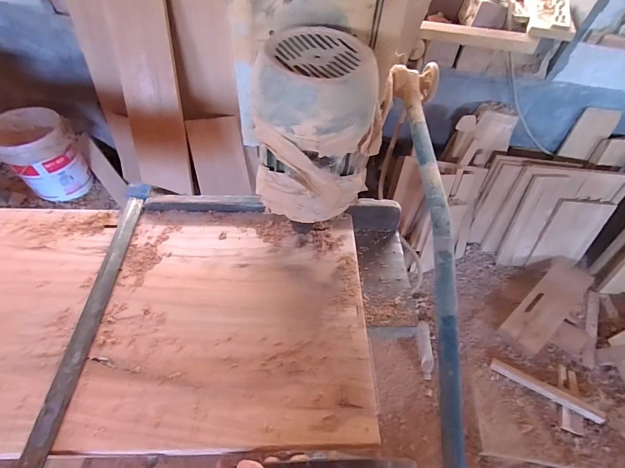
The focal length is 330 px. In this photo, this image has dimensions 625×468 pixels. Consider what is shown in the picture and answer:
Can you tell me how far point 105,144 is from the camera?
179.1cm

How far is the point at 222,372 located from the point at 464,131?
4.220ft

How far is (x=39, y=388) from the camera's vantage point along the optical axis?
462 millimetres

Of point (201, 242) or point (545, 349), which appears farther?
point (545, 349)

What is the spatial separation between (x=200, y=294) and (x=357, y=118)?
1.205 ft

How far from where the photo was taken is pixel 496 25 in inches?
43.66

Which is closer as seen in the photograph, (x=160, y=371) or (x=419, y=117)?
(x=160, y=371)

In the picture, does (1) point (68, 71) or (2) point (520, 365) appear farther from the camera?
(1) point (68, 71)

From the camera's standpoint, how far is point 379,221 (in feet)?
2.29

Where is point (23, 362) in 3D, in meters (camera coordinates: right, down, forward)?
(-0.421, 0.186, 0.484)

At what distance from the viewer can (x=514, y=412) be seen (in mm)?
1263

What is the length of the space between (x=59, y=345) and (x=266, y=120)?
0.45m

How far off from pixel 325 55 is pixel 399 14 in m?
0.14

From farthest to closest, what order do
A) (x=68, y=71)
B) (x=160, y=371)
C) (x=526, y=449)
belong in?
1. (x=68, y=71)
2. (x=526, y=449)
3. (x=160, y=371)

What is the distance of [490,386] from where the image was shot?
131.9 cm

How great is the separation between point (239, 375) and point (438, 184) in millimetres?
397

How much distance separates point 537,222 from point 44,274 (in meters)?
1.73

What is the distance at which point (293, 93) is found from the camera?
1.171 feet

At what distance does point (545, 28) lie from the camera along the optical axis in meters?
1.03

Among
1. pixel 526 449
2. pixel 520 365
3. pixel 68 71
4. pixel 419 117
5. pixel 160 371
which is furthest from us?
pixel 68 71

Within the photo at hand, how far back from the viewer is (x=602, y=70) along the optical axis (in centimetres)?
115.3

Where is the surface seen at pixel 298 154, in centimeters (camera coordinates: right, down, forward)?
(-1.7, -9.8, 40.7)

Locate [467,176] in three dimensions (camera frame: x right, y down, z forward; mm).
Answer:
(622, -233, 1338)
